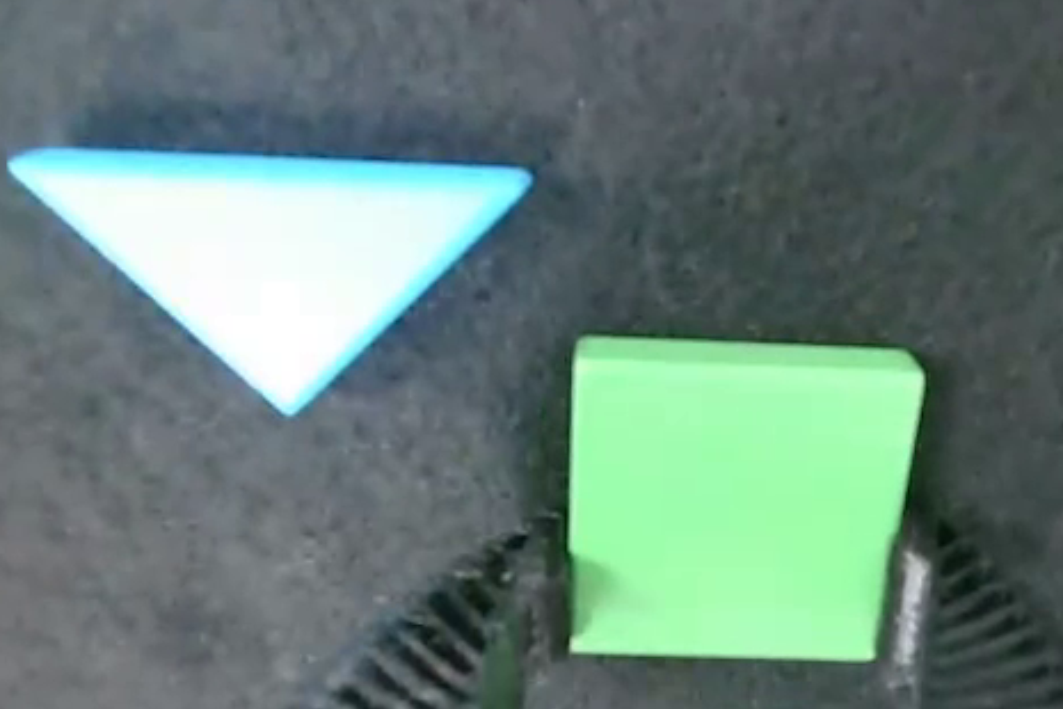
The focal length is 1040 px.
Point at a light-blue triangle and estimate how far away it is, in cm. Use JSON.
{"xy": [277, 252], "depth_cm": 9.8}
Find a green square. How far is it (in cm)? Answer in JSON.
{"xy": [741, 497], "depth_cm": 10.6}
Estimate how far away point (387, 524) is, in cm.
11.9
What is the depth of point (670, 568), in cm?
11.0
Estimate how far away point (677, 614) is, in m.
0.112
